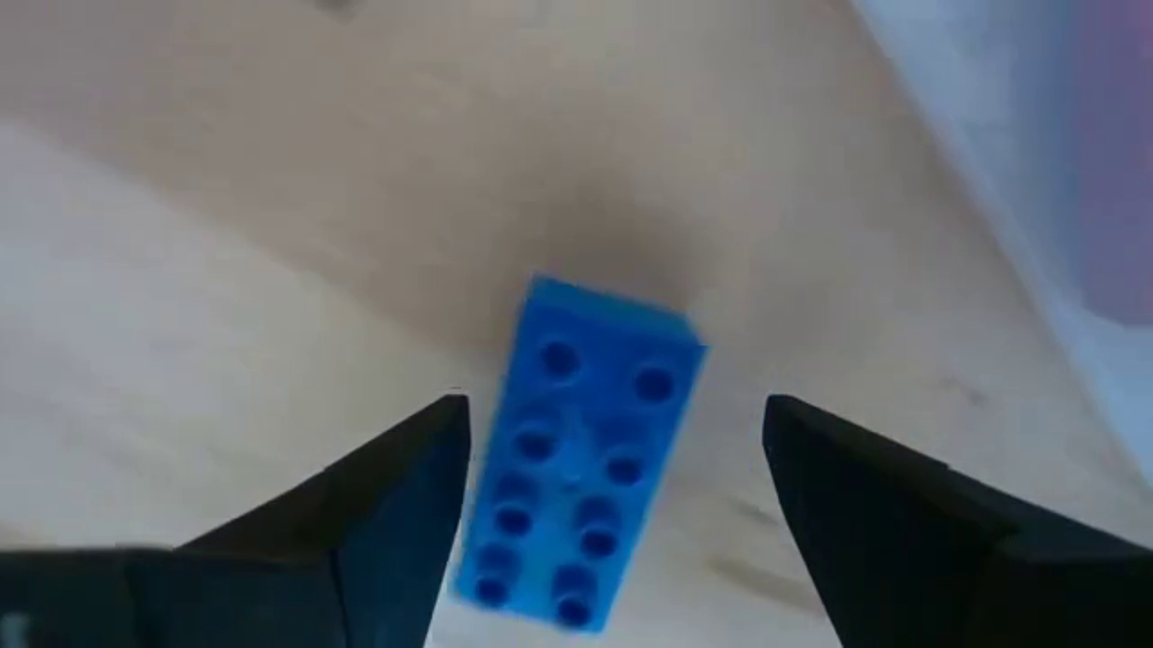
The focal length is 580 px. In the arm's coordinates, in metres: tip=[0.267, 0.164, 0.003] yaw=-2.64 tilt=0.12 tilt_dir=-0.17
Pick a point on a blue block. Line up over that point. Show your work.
Blue block: pixel (581, 449)
Going straight down, the gripper lands at: (631, 417)
Offset right in the image ≈ -0.009 m
Offset up in the image ≈ -0.002 m
Image right, in the arm's axes = (cos(yaw), sin(yaw)) = (cos(-2.64), sin(-2.64)) = (-0.877, -0.481)
Image up, in the arm's axes = (-sin(yaw), cos(yaw)) = (0.481, -0.877)
Move = offset right × image right + offset up × image up = -0.009 × (-0.877, -0.481) + (-0.002) × (0.481, -0.877) = (0.007, 0.006) m
Goal = tip + move = (0.267, 0.164) + (0.007, 0.006) = (0.274, 0.170) m
Distance to move = √(0.007² + 0.006²) = 0.009 m
Lined up before the move (within 0.02 m)? 0.009 < 0.02, so yes
